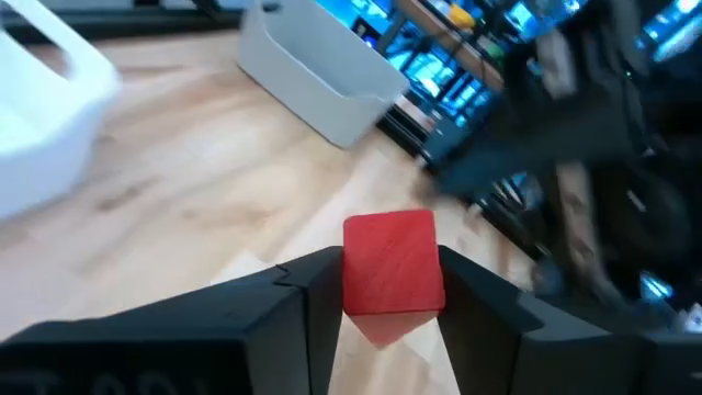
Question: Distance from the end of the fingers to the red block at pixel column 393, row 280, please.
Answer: 1.6 cm

